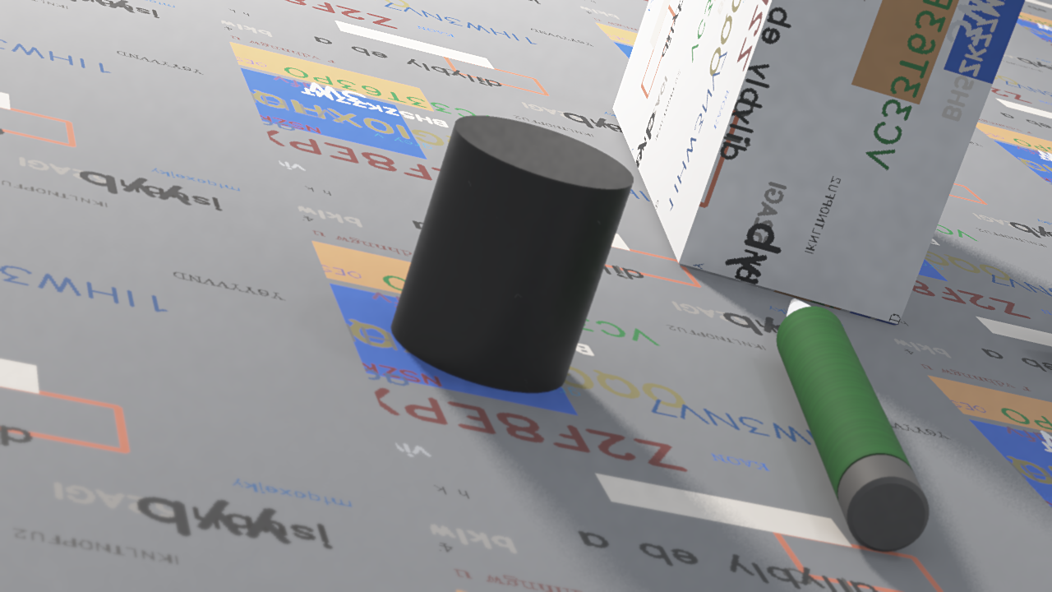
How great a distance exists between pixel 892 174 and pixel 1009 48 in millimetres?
559

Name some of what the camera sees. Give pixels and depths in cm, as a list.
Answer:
- marker (851,431): 47.3 cm

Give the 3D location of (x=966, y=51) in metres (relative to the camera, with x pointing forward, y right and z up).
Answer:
(0.583, 0.111, 0.062)

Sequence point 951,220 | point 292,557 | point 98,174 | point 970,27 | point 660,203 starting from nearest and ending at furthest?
point 292,557 → point 98,174 → point 970,27 → point 660,203 → point 951,220

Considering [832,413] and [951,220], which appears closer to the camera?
[832,413]

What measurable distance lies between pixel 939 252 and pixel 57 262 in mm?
321

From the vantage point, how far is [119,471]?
383 millimetres

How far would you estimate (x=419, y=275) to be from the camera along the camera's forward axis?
1.561 ft

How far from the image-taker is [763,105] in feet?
1.916

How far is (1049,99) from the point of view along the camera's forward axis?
1.023m

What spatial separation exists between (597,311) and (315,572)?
0.600ft

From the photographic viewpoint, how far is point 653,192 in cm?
64.7

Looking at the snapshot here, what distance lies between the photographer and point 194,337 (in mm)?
448

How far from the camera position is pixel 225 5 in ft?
2.321

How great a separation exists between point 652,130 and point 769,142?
3.44 inches

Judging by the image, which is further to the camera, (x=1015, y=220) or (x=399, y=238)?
(x=1015, y=220)

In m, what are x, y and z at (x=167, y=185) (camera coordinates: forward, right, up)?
(0.529, -0.082, 0.025)

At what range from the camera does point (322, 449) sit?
0.417 m
